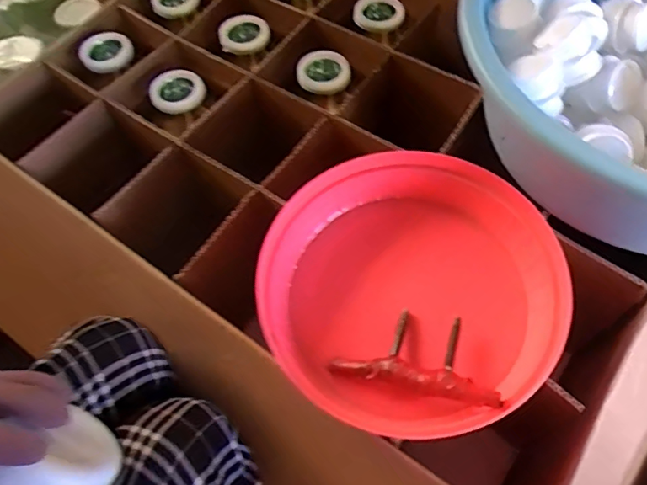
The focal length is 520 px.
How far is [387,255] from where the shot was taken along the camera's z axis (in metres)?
0.450

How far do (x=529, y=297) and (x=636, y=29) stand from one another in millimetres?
236

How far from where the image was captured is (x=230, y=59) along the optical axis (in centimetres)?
62.0

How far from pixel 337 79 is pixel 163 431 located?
0.390 m

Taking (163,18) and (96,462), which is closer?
(96,462)

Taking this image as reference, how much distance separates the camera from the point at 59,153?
580 millimetres

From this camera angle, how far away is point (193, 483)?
34.7cm

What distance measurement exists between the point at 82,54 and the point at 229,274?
0.344 m

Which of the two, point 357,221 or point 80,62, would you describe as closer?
point 357,221

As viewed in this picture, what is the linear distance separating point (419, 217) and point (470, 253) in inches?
2.10

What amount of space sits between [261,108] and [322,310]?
0.232 meters

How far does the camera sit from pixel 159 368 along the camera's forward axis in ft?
1.358

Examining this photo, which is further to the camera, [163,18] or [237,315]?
[163,18]

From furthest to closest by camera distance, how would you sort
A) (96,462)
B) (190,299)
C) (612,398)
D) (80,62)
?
(80,62)
(190,299)
(612,398)
(96,462)

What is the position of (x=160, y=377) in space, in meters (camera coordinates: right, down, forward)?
(-0.129, 0.107, 0.411)

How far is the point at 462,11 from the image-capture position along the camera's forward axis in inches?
16.04

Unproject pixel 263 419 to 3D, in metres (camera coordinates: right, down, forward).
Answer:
(-0.052, 0.154, 0.454)

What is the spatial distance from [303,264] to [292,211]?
1.87 inches

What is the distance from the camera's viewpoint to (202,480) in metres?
0.351

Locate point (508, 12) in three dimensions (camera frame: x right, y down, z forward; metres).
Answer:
(0.146, -0.181, 0.410)

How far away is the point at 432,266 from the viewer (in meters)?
0.446

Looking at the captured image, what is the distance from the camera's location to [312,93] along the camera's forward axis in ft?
1.927

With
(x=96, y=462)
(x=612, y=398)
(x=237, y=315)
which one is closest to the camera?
(x=96, y=462)
